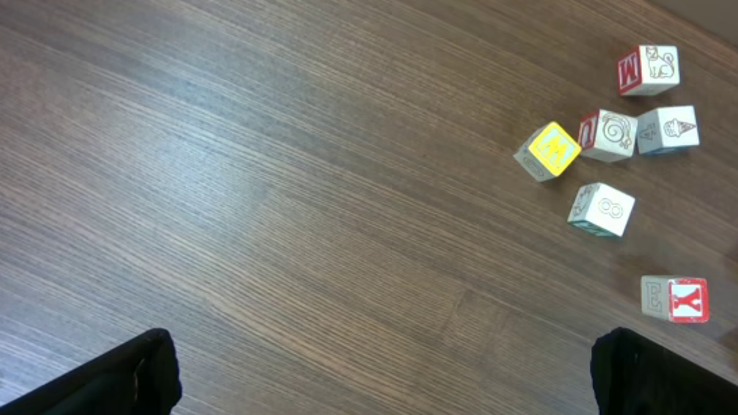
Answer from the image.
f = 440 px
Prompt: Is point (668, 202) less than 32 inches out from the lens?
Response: Yes

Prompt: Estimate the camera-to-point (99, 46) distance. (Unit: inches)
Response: Approx. 13.2 inches

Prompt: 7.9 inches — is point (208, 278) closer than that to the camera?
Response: No

